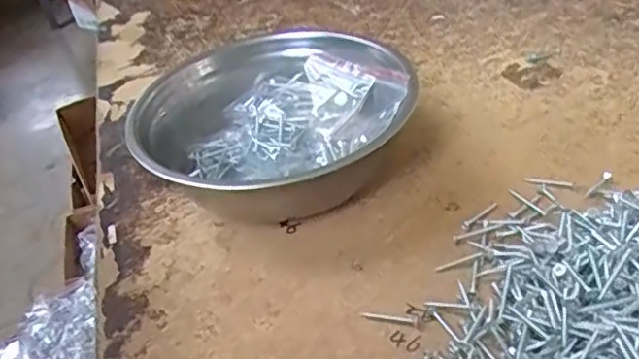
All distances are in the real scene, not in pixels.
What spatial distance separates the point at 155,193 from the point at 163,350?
0.149 m

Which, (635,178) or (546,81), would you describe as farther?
(546,81)

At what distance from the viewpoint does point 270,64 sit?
53.3 centimetres

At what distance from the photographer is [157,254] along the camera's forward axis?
42.3cm

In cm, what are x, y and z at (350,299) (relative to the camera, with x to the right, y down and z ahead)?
(1.9, 7.3, 37.5)

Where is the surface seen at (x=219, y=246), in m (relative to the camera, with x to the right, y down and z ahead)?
(-0.068, 0.046, 0.426)

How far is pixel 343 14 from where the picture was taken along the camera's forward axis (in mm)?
703

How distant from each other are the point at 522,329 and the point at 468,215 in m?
0.108

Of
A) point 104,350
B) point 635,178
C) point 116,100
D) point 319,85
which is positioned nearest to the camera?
point 104,350

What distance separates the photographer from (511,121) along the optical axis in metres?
0.494

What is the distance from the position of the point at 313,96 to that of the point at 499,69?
185 mm

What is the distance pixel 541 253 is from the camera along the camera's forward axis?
34.4 cm

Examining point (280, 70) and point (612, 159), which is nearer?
point (612, 159)

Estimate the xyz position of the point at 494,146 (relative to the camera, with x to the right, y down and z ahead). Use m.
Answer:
(0.134, -0.026, 0.474)

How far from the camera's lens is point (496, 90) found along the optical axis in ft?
1.739

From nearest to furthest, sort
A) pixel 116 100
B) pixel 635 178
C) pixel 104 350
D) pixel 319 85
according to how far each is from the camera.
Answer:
pixel 104 350
pixel 635 178
pixel 319 85
pixel 116 100

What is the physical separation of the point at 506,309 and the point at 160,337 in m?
0.200

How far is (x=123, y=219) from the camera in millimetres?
457

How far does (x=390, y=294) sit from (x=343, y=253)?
0.148 ft

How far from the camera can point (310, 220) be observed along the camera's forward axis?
16.89 inches

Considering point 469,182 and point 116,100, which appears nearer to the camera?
point 469,182

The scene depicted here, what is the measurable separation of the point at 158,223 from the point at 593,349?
296 millimetres

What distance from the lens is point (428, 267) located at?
1.273ft
